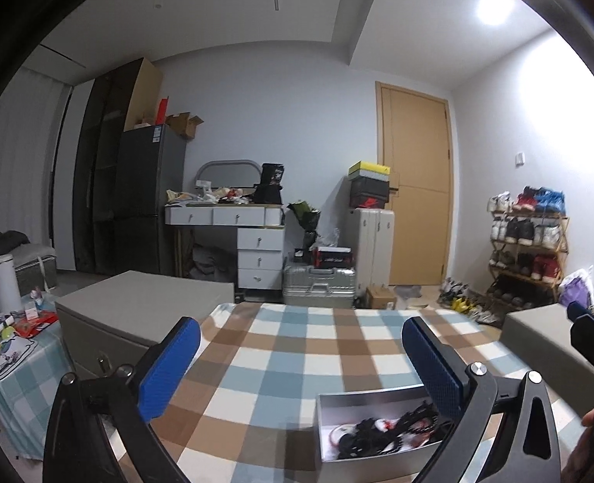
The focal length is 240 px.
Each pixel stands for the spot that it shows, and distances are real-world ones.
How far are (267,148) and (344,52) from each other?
143.1cm

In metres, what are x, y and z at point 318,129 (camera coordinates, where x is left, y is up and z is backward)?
(-0.201, 1.056, -2.070)

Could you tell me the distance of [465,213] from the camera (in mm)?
2021

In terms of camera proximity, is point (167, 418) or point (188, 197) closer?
point (167, 418)

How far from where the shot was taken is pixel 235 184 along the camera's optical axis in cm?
206.1

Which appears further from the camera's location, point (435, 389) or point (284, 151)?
point (284, 151)

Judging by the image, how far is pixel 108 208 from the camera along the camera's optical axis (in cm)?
170.0

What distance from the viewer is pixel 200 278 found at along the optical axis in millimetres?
1819

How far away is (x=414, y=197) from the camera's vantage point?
2.163 meters

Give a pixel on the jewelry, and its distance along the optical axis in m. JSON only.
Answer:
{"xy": [390, 429], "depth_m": 0.196}

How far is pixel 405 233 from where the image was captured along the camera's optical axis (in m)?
2.213

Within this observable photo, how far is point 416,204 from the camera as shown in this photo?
7.127ft

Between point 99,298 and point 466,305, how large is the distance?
80.53 inches

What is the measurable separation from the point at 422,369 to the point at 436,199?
8.400 feet

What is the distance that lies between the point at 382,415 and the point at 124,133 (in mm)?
2452

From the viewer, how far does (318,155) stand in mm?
2102

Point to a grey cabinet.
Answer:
[533,329]

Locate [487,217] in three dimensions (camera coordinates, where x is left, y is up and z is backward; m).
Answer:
(-1.743, 0.249, -1.671)

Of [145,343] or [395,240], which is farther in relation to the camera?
[395,240]
